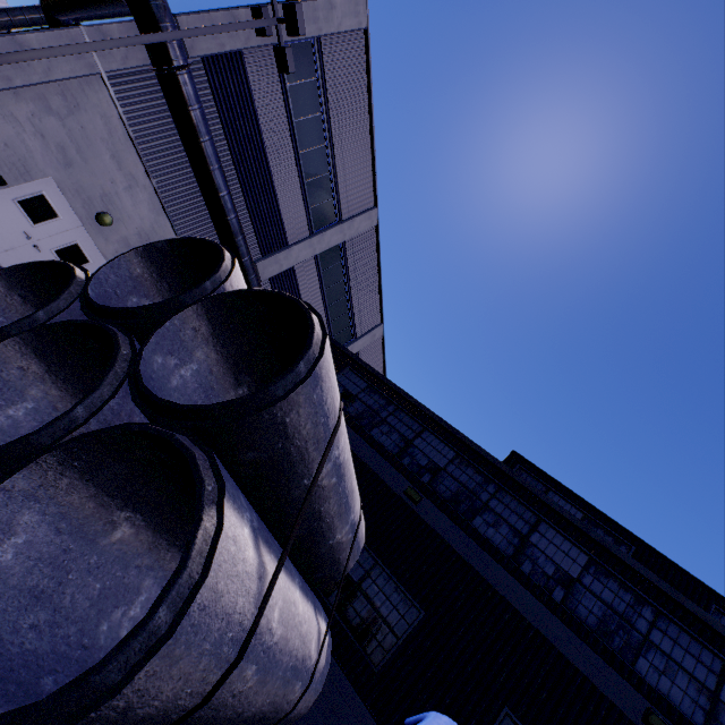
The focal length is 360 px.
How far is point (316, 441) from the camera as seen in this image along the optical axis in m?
4.09

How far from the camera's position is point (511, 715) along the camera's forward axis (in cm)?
682

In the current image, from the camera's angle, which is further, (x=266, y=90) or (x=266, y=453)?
(x=266, y=90)

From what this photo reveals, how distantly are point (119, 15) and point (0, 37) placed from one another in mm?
25080

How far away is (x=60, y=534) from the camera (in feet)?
10.9

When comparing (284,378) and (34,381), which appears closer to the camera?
(284,378)

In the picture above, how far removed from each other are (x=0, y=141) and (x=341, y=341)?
1675cm

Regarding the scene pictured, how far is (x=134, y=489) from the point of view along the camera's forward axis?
3.70 m

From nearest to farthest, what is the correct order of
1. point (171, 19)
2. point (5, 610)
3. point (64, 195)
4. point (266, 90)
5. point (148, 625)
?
point (148, 625) → point (5, 610) → point (171, 19) → point (64, 195) → point (266, 90)

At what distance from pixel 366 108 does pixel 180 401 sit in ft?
55.5

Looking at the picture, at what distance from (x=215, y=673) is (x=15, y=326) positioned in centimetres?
443

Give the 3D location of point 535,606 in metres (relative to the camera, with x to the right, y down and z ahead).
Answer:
(3.77, 5.33, 7.92)

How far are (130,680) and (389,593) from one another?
762cm

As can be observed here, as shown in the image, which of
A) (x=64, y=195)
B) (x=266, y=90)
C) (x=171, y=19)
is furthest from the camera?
(x=266, y=90)

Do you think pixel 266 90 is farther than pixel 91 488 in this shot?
Yes

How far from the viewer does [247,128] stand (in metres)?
13.4

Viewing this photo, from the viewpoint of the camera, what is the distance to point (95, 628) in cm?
369

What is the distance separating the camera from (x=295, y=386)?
11.2ft

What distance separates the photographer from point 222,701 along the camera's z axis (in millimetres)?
3070

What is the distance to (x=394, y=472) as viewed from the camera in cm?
1037

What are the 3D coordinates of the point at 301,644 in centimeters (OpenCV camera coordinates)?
(-75, 349, 449)

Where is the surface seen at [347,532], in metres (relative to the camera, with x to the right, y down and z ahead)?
(-0.26, 2.91, 6.18)

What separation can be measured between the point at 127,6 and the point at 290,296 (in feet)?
40.4
